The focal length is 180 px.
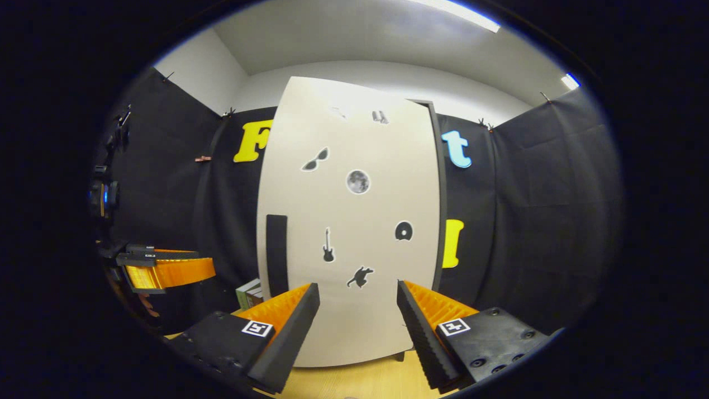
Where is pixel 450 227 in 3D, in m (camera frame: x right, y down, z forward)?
(0.507, 0.166, 0.840)

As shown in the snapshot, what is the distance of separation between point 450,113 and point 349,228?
46.33 inches

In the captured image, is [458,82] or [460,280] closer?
[460,280]

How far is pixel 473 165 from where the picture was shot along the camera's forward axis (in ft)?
2.868

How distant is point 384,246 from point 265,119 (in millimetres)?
993

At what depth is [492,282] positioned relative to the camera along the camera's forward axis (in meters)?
0.733

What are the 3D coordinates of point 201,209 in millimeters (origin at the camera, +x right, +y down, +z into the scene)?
(-807, 52, 691)

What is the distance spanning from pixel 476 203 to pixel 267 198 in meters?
1.015

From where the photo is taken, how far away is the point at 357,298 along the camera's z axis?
29.8 cm

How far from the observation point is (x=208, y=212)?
72.4 cm

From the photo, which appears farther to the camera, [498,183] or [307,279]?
[498,183]

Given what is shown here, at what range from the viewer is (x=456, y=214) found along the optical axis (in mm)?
847

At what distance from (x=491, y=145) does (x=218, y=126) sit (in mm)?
1773

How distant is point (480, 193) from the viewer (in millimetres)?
858

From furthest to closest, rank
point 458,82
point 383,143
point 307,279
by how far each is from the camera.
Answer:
point 458,82, point 383,143, point 307,279

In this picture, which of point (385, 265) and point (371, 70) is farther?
point (371, 70)

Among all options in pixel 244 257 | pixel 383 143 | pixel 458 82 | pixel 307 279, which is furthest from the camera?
pixel 458 82

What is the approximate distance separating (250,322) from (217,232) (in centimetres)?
94.7

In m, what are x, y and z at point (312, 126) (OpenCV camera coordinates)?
(-0.082, -0.163, 0.321)

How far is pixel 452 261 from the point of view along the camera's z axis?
32.45 inches

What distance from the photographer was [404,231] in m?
0.332

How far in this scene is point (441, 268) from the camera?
33.4 cm

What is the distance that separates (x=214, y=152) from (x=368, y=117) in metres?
0.972
